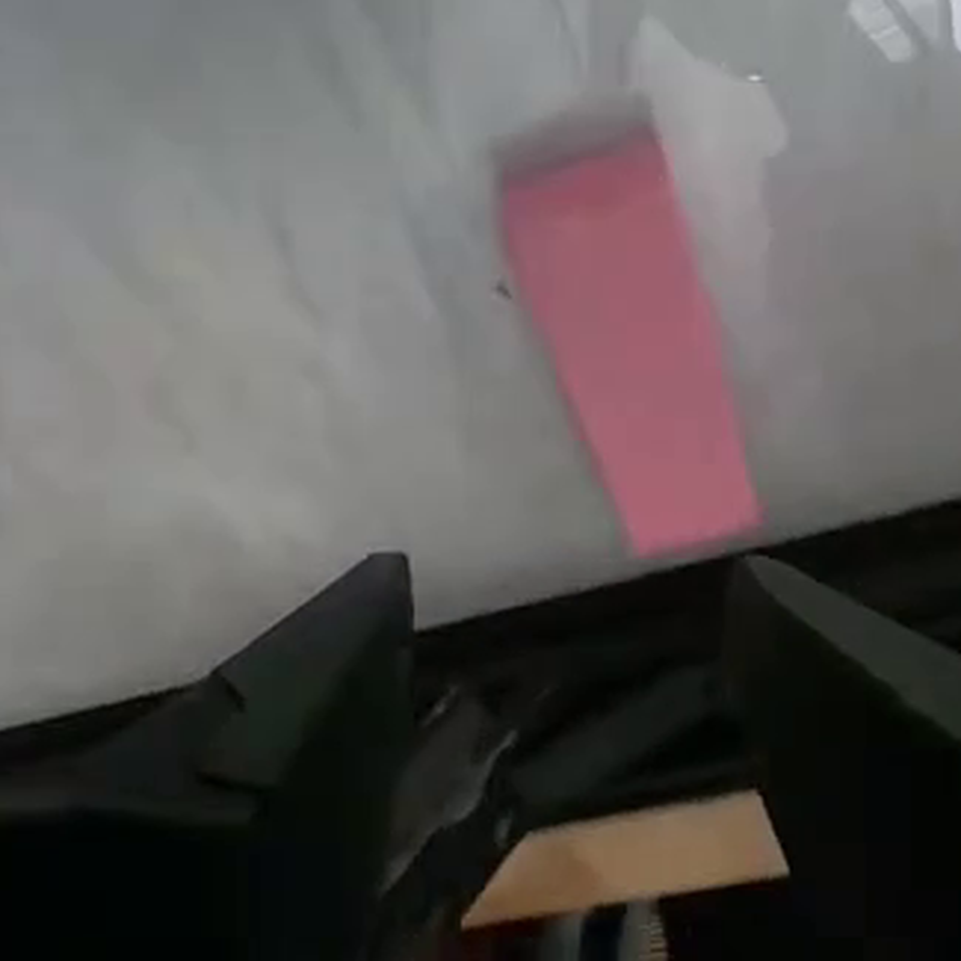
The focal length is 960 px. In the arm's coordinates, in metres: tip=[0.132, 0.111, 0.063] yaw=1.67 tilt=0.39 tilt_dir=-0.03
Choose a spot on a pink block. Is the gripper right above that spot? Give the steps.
Pink block: at (598, 252)
Going straight down, the gripper lands at: (567, 251)
Error right in the picture ≈ 0.005 m
Error up in the picture ≈ 0.000 m
Picture right, in the arm's axes = (cos(yaw), sin(yaw)) = (cos(1.67), sin(1.67)) = (-0.099, 0.995)
Picture up, in the arm's axes = (-sin(yaw), cos(yaw)) = (-0.995, -0.099)
Move = error right * picture right + error up * picture up = 0.005 * (-0.099, 0.995) + 0.000 * (-0.995, -0.099) = (0.000, 0.005) m
Goal = tip + move = (0.132, 0.111) + (0.000, 0.005) = (0.132, 0.116) m
Length of the move = sqrt(0.000^2 + 0.005^2) = 0.005 m
Lined up (within 0.02 m)? 0.005 < 0.02, so yes
